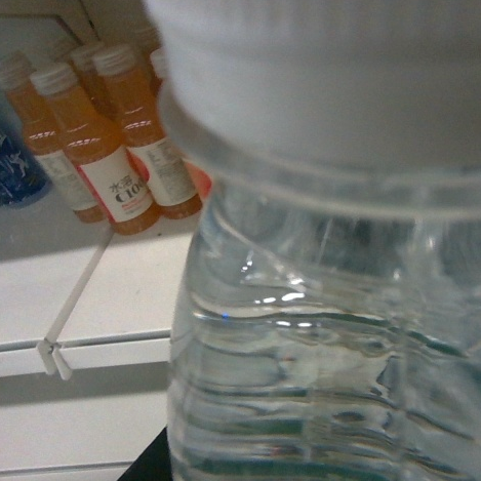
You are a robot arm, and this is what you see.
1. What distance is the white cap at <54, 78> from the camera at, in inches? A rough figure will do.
It's 16in away.
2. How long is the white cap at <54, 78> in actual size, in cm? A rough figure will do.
I'd say 4cm.
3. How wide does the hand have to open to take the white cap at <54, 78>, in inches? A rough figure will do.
Maybe 1in.
